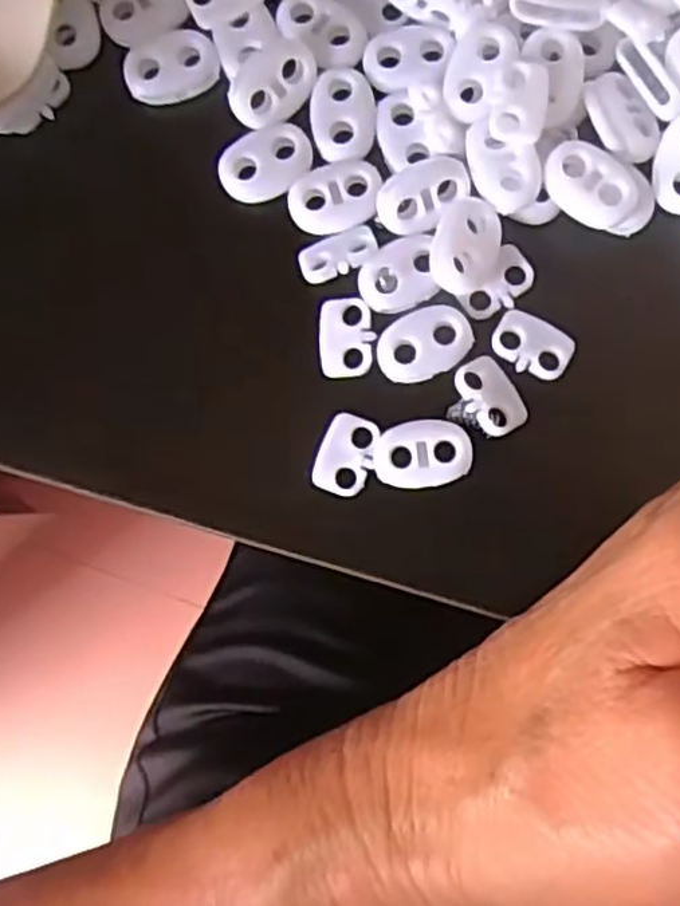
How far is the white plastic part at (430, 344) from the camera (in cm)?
19.7
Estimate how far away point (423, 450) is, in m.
0.194
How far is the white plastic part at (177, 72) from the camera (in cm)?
20.4
